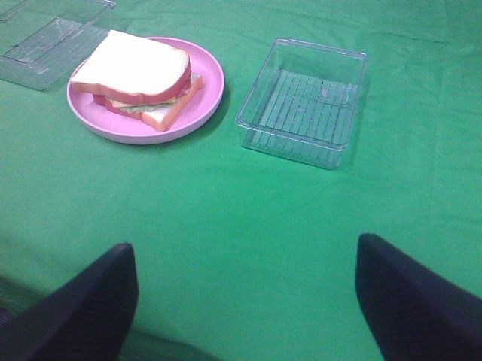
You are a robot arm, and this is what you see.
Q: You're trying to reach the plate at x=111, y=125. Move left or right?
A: left
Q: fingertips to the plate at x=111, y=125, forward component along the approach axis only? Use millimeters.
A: ~372 mm
